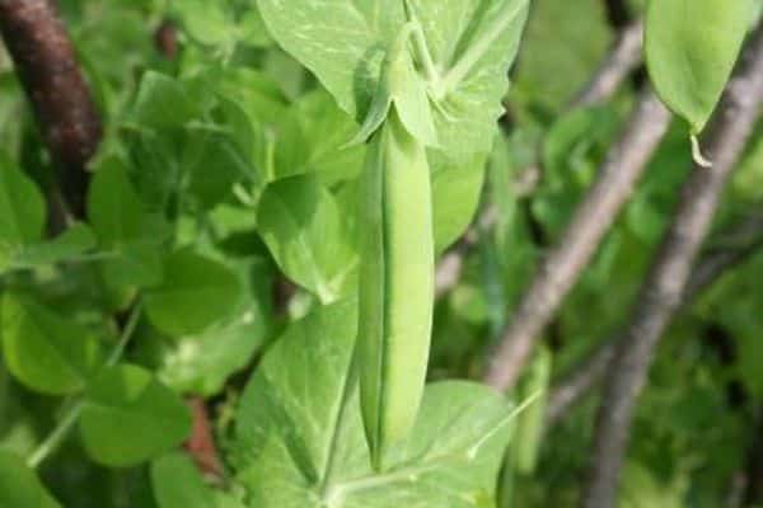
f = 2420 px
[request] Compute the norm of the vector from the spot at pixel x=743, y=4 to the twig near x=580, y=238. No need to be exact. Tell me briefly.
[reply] 289 millimeters
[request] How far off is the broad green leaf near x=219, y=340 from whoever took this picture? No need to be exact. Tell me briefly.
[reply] Close to 641 millimeters.
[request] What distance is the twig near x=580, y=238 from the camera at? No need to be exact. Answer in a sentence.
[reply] I'd say 751 millimeters.
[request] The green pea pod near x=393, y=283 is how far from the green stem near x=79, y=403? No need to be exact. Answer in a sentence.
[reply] It comes to 159 millimeters.
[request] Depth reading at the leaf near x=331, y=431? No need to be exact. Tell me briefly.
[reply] 558 millimeters, roughly.
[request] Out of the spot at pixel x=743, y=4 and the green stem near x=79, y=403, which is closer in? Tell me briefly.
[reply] The spot at pixel x=743, y=4, by the look of it.
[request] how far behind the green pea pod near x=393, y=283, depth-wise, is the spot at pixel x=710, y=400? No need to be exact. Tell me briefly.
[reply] Estimated 413 millimeters.
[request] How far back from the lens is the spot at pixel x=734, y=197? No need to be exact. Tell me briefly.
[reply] Roughly 869 millimeters from the viewpoint.
